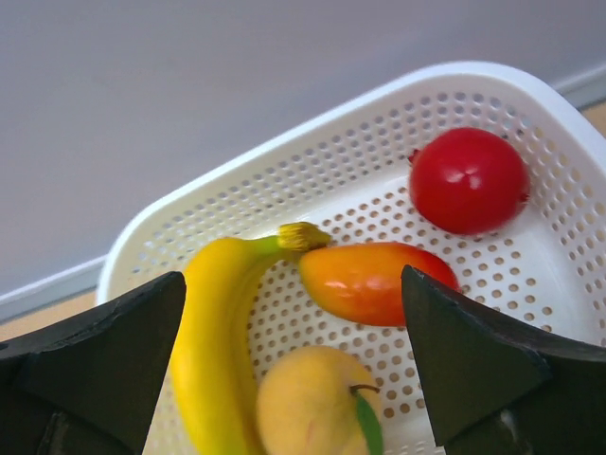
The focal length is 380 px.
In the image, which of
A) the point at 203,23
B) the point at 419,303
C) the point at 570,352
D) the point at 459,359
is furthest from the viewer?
the point at 203,23

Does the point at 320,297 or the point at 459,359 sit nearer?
the point at 459,359

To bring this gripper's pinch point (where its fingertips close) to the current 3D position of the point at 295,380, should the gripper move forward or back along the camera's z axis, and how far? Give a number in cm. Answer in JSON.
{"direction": "forward", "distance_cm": 6.7}

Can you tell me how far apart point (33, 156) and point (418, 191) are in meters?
0.278

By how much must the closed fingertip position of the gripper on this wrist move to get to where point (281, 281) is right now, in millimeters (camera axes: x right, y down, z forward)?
(-15, 24, 174)

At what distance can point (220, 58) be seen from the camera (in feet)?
0.760

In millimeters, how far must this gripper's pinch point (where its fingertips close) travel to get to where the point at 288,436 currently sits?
104

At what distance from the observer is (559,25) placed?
0.867 ft

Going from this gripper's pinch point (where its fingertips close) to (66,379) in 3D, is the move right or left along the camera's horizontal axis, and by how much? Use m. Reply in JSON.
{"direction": "left", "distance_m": 0.044}

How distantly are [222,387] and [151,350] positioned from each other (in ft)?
0.385

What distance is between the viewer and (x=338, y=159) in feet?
0.963

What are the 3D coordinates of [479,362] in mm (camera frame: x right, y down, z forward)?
(39, 29, 83)

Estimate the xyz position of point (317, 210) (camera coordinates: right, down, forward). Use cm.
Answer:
(1.1, -1.7, 32.8)

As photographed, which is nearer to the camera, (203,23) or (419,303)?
(419,303)

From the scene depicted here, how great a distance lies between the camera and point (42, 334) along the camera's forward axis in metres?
0.085

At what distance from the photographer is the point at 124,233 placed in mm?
297

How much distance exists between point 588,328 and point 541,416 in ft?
0.692

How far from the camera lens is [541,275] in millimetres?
248

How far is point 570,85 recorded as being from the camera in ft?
0.980

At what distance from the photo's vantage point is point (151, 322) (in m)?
0.116

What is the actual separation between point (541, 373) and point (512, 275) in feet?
0.732

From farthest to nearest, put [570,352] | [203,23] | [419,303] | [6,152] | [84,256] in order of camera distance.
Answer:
[84,256], [6,152], [203,23], [419,303], [570,352]

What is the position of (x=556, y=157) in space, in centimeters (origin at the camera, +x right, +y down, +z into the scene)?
(14.7, -4.2, 21.7)

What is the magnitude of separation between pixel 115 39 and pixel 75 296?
0.332 metres

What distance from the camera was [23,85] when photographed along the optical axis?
220mm

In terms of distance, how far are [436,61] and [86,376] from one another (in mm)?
284

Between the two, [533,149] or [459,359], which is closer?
[459,359]
